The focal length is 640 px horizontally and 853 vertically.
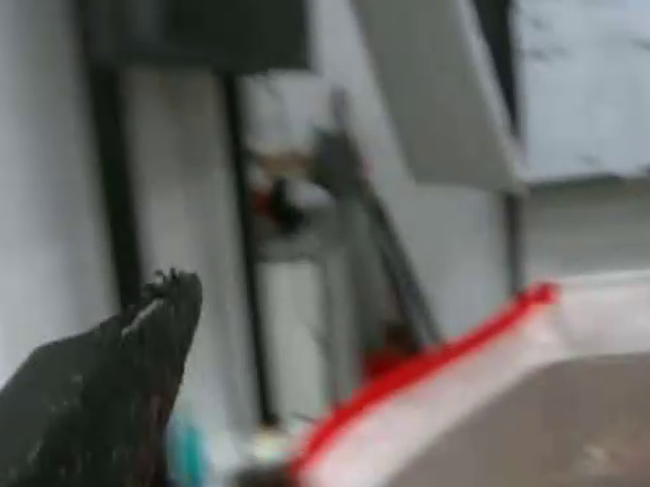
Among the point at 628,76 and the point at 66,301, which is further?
the point at 628,76

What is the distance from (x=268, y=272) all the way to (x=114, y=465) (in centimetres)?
171.0

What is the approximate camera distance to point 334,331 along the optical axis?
2049 mm

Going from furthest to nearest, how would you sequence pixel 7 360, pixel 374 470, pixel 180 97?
1. pixel 180 97
2. pixel 7 360
3. pixel 374 470

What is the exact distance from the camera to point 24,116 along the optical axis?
0.850 meters

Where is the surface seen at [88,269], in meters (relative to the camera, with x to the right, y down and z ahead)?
(-0.329, 0.030, 0.958)

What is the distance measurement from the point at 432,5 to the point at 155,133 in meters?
0.694

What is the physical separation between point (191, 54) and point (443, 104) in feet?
2.725

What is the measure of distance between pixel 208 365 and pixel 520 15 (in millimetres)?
1788

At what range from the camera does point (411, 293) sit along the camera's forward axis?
2.782 metres

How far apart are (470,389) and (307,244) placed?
64.85 inches

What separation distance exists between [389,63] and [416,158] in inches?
9.26

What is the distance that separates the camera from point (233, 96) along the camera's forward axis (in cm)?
138.6

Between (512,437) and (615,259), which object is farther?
(615,259)

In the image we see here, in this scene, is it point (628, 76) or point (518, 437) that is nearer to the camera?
point (518, 437)

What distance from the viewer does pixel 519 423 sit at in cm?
27.3

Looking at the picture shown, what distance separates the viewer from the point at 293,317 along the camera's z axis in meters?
1.828

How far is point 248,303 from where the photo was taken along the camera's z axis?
1.433 m

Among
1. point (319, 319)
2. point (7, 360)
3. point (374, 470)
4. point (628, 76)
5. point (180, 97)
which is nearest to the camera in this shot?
point (374, 470)

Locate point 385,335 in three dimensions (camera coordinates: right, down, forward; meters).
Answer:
(0.281, 0.318, 2.916)

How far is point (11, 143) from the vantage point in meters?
0.825

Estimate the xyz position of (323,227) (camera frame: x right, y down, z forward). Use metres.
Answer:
(0.001, -0.035, 2.065)

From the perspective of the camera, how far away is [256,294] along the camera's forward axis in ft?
4.722
